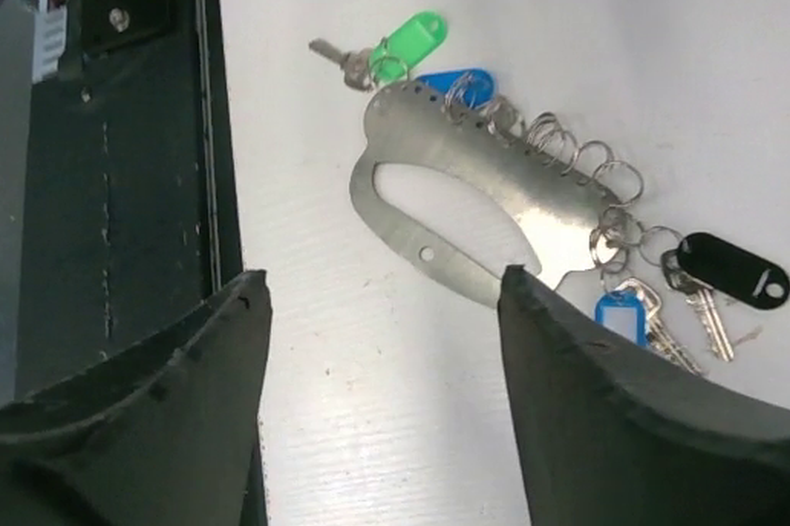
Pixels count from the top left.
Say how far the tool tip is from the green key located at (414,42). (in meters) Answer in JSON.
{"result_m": 0.247}

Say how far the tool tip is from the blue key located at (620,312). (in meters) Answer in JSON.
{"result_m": 0.186}

